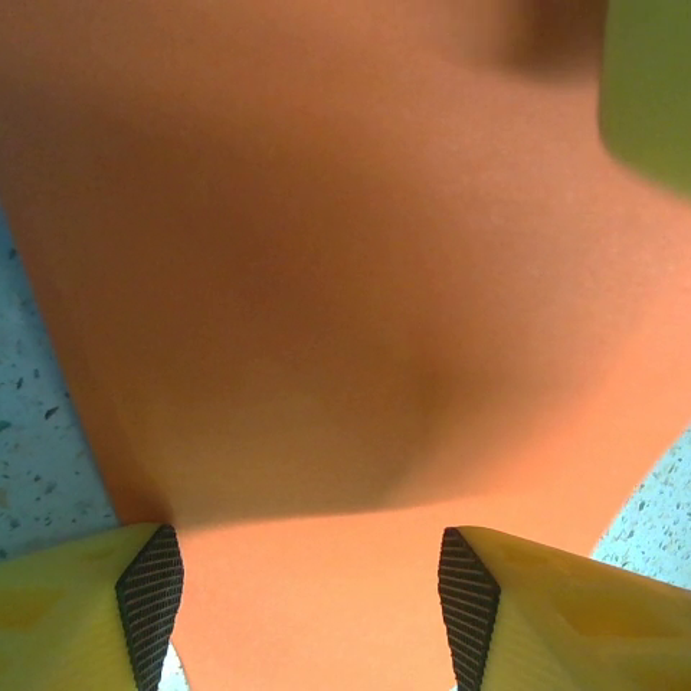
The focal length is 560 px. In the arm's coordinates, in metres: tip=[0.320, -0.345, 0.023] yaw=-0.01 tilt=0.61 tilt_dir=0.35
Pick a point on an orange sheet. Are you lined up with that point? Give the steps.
Orange sheet: at (349, 269)
Where the gripper would land if it went straight down: (271, 516)
Gap right in the image ~ 0.015 m
Gap up in the image ~ 0.045 m
Image right, in the arm's axes = (cos(yaw), sin(yaw)) = (cos(-0.01), sin(-0.01)) = (1.000, -0.010)
Image up, in the arm's axes = (-sin(yaw), cos(yaw)) = (0.010, 1.000)
Move = gap right * image right + gap up * image up = 0.015 * (1.000, -0.010) + 0.045 * (0.010, 1.000) = (0.015, 0.045) m
New position = tip + move = (0.320, -0.345) + (0.015, 0.045) = (0.335, -0.300) m
Distance to move = sqrt(0.015**2 + 0.045**2) = 0.047 m
Lined up (within 0.02 m)? 0.047 >= 0.02, so no
